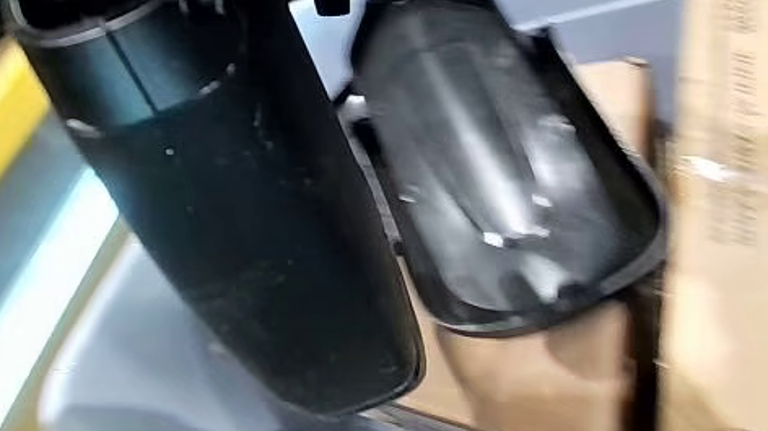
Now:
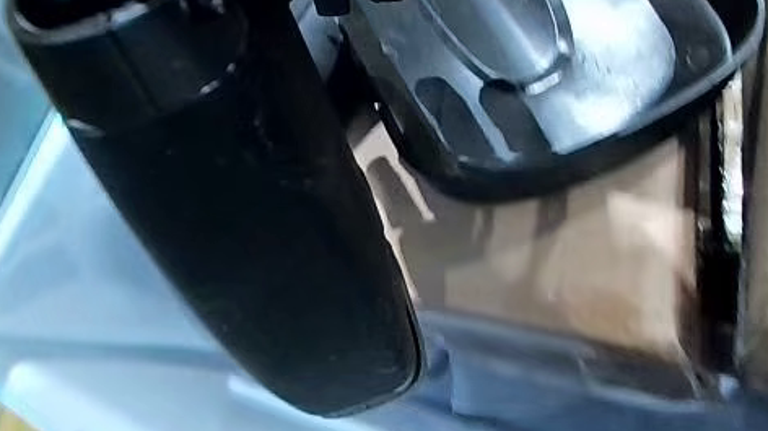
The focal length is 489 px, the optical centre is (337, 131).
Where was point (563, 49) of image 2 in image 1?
[538, 228]
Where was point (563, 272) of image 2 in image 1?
[534, 399]
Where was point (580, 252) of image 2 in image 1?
[546, 385]
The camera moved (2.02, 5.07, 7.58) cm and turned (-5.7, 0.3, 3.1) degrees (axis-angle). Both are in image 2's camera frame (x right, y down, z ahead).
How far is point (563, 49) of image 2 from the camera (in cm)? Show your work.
Match in image 1: (538, 228)
Lens distortion: small
Corrected for the turn = (538, 228) rotated by (5.7, -0.3, -3.1) degrees = (536, 167)
Shift in y = 167 - 49 = 118 px
Pixels from centre = 167 - 131 = 36 px
Depth = (focal length × move down - pixels from centre × move ahead) / shift = (489 × 5.07 - 36 × 7.58) / 118 = (2479.23 - 272.88) / 118 = 2206.35 / 118 = 18.7 cm
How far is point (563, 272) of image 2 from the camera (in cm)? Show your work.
Match in image 1: (534, 399)
Lens distortion: small
Corrected for the turn = (534, 399) rotated by (5.7, -0.3, -3.1) degrees = (534, 328)
Shift in y = 328 - 272 = 56 px
Pixels from centre = 328 - 131 = 197 px
Depth = (focal length × move down - pixels from centre × move ahead) / shift = (489 × 5.07 - 197 × 7.58) / 56 = (2479.23 - 1493.26) / 56 = 985.97 / 56 = 17.6 cm
